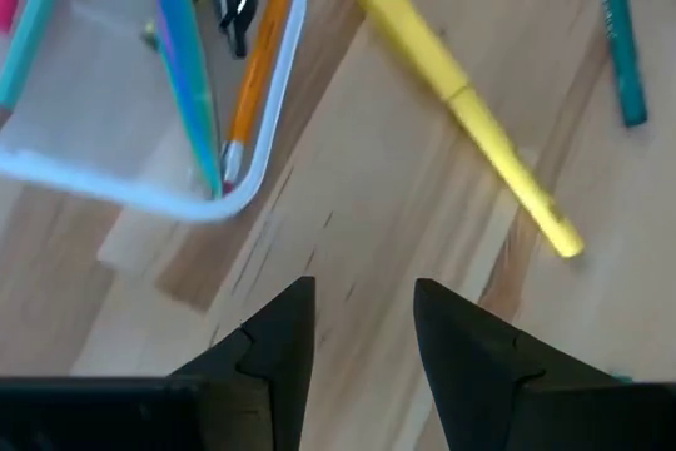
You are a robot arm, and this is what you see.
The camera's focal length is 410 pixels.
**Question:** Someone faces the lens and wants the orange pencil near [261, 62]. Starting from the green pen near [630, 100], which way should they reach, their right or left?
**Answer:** Right

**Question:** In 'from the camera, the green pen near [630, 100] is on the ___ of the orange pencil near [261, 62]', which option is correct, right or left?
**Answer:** Right

